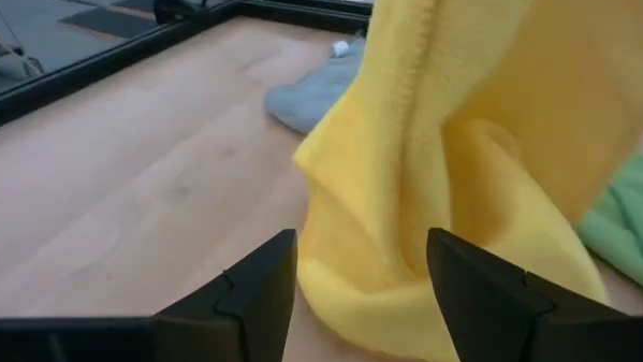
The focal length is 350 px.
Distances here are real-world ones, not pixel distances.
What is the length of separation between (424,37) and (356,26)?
37.2 cm

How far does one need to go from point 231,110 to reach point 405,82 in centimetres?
24.0

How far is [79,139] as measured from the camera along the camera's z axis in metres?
0.29

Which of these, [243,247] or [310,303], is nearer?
[310,303]

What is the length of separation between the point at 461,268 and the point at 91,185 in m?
0.26

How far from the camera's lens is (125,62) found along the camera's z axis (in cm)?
39.4

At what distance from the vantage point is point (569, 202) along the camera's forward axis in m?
0.16

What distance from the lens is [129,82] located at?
37.0 cm

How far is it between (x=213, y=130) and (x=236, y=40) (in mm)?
207

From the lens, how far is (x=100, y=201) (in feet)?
0.78

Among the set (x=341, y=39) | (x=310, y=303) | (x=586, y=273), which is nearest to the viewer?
(x=586, y=273)

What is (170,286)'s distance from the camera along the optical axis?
0.19 meters

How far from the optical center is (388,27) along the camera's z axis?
0.11 m

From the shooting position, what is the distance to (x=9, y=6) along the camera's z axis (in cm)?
334.5

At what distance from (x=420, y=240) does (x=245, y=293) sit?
0.09 m

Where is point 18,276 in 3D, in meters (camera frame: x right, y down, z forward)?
(-0.167, 0.053, 0.195)

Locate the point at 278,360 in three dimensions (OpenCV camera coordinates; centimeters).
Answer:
(-1.0, 4.4, 8.4)

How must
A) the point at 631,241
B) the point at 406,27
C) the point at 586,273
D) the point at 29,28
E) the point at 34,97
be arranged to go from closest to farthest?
the point at 406,27, the point at 586,273, the point at 631,241, the point at 34,97, the point at 29,28

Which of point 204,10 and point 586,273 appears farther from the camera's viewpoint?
point 204,10

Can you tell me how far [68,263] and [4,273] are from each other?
0.105 ft

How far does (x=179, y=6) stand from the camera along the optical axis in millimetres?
459

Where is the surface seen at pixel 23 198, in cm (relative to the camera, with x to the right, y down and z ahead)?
(-20.4, 1.2, 24.2)
